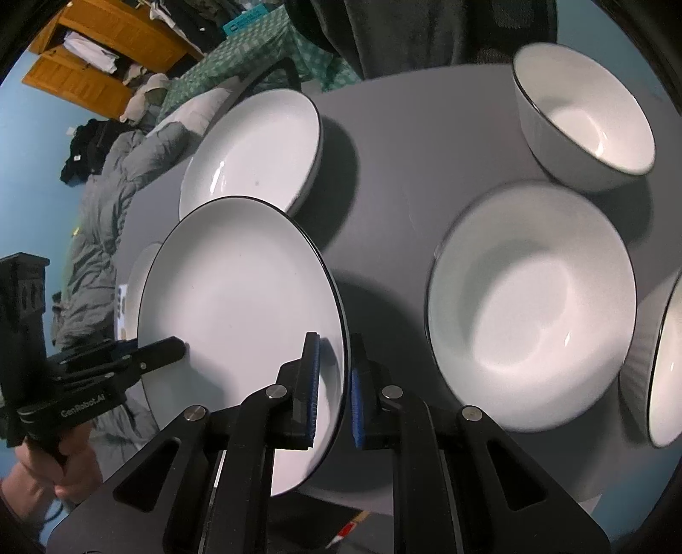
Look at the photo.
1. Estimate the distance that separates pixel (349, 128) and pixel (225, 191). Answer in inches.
5
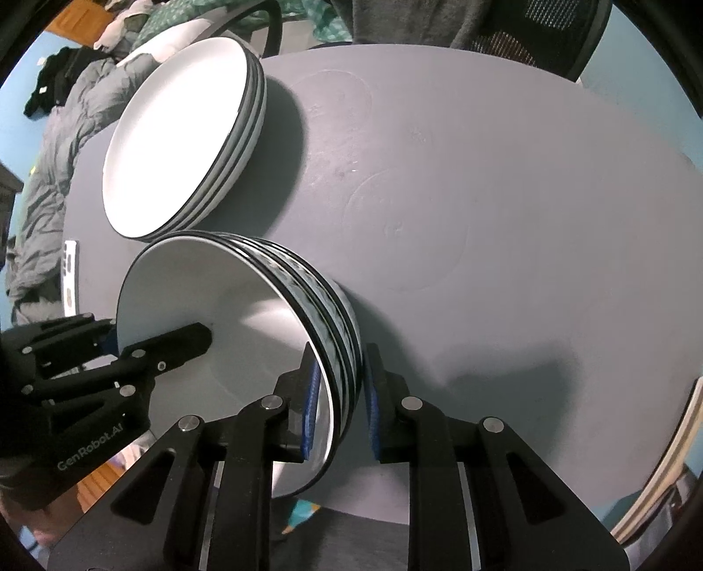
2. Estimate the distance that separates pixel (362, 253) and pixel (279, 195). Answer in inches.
3
